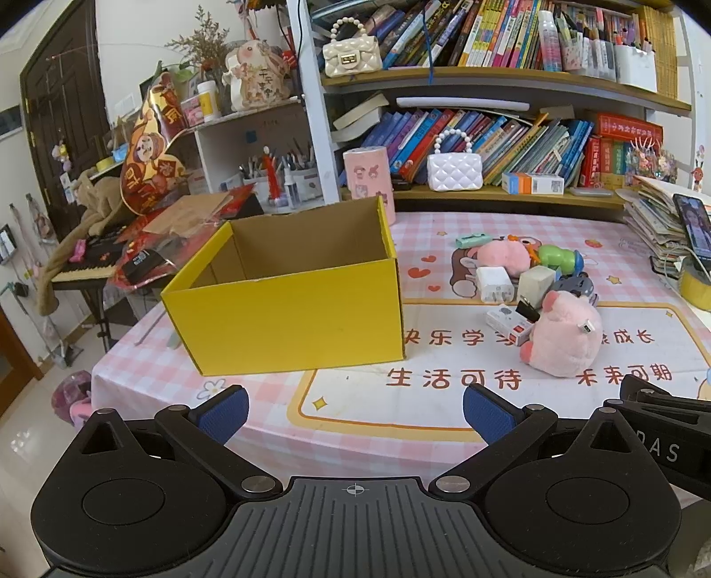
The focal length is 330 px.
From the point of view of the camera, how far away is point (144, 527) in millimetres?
40

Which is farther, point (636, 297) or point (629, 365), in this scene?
point (636, 297)

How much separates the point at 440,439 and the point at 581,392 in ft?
0.493

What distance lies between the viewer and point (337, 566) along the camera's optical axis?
39mm

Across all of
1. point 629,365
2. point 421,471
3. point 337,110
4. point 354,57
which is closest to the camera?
point 421,471

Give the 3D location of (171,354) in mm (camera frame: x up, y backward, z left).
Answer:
(-66, -401, 255)

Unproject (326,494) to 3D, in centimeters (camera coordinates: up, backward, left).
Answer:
(-3.6, -5.7, 0.6)

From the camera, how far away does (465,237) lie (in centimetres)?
53.8

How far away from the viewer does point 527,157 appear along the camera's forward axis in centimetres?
64.8

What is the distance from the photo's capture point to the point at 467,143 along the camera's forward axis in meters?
0.649

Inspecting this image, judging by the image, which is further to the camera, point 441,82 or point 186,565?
point 441,82

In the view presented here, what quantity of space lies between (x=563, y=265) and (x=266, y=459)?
1.499 ft

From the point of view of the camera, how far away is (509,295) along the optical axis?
0.389 meters

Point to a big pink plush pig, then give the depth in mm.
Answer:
(562, 336), 254 mm

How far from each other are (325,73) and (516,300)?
2.053 ft

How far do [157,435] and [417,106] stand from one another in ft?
2.521

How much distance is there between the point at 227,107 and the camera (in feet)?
2.553

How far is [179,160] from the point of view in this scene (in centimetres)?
80.9
